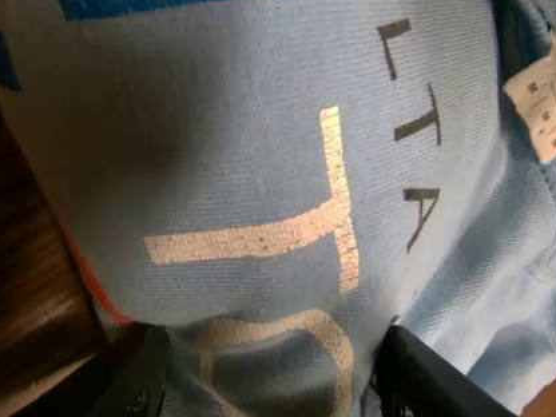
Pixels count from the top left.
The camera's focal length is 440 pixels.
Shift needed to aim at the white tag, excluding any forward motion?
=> Right 7.8 centimetres; up 4.3 centimetres
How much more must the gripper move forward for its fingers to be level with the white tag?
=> Approximately 5.0 centimetres
